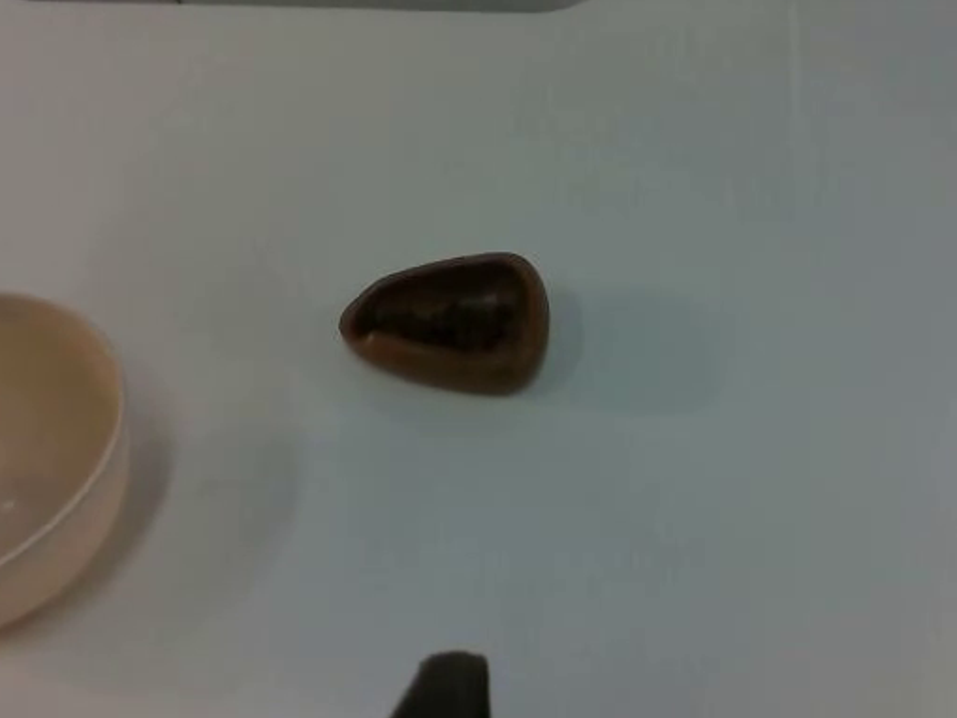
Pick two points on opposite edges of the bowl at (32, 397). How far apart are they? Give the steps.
Real size ~ 12.2 cm
Edges: (32, 299), (32, 609)
Size in the image = 609 - 299 = 310 px
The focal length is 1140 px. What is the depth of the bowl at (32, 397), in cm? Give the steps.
Distance from the camera = focal length * real size / size in the image = 1140 * 12.2 / 310 = 44.9 cm
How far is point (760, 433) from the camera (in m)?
0.491
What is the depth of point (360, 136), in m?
0.634
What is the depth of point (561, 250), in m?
0.570
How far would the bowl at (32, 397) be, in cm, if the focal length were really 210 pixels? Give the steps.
Distance from the camera = focal length * real size / size in the image = 210 * 12.2 / 310 = 8.3 cm
